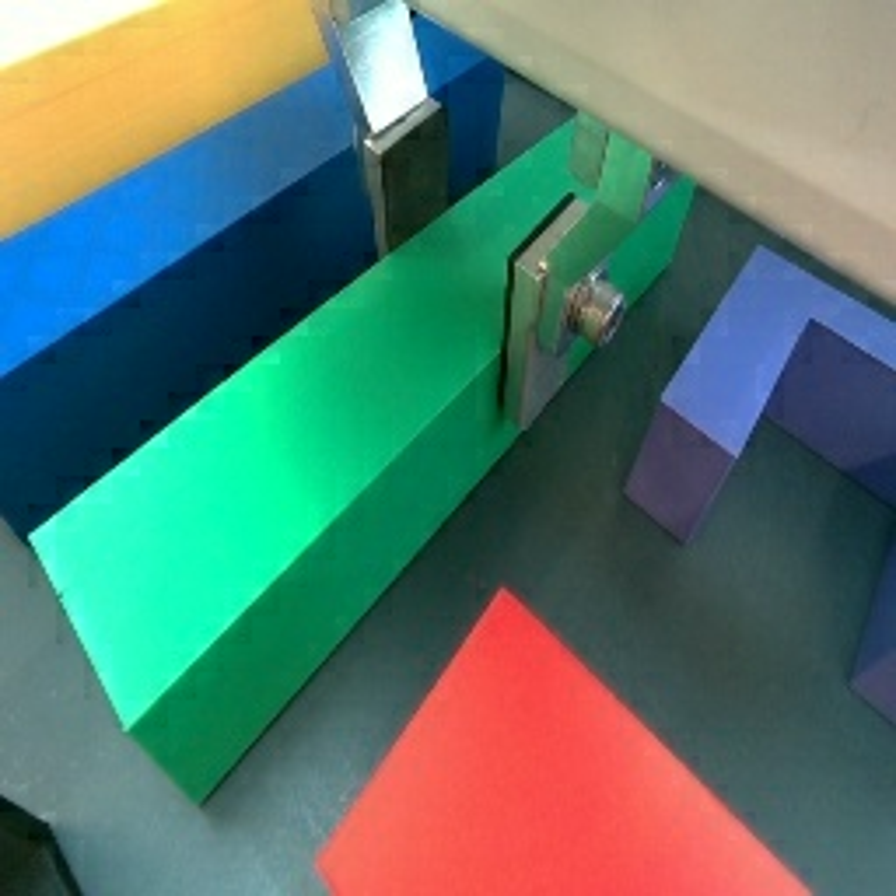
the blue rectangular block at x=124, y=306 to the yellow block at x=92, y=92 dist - 73 mm
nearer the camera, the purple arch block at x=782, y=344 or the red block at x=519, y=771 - the red block
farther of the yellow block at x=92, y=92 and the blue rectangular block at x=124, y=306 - the yellow block
